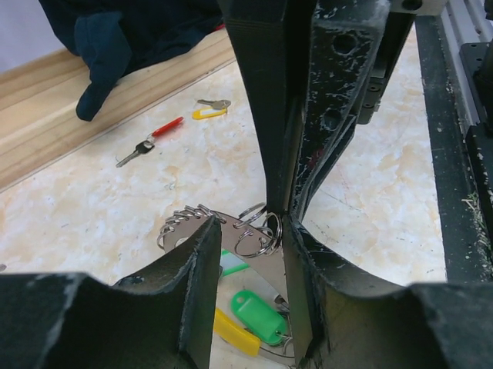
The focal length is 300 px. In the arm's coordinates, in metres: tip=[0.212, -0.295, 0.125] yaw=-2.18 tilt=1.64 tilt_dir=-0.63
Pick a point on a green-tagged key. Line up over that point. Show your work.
Green-tagged key: at (250, 309)
Going straight down, the gripper lands at: (259, 243)
Gap right in the image: about -0.023 m
Gap up in the image: about -0.002 m
Image right, in the arm's axes = (cos(yaw), sin(yaw)) = (cos(-2.18), sin(-2.18)) = (-0.572, -0.820)
Image up, in the arm's axes = (-sin(yaw), cos(yaw)) = (0.820, -0.572)
Move = gap right * image right + gap up * image up = -0.023 * (-0.572, -0.820) + (-0.002) * (0.820, -0.572) = (0.012, 0.020) m
Target = tip + move = (0.212, -0.295) + (0.012, 0.020) = (0.224, -0.275) m
Distance to move = sqrt(0.012^2 + 0.020^2) = 0.023 m
Lined up already (within 0.02 m)? 0.023 >= 0.02, so no
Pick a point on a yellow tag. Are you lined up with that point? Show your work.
Yellow tag: at (204, 113)
Going straight down, the gripper lands at: (259, 243)
Gap right in the image: about -0.090 m
Gap up in the image: about 0.272 m
Image right, in the arm's axes = (cos(yaw), sin(yaw)) = (cos(-2.18), sin(-2.18)) = (-0.572, -0.820)
Image up, in the arm's axes = (-sin(yaw), cos(yaw)) = (0.820, -0.572)
Move = gap right * image right + gap up * image up = -0.090 * (-0.572, -0.820) + 0.272 * (0.820, -0.572) = (0.275, -0.082) m
Target = tip + move = (0.212, -0.295) + (0.275, -0.082) = (0.487, -0.377) m
Distance to move = sqrt(0.275^2 + (-0.082)^2) = 0.287 m
Lined up (within 0.02 m)? 0.287 >= 0.02, so no
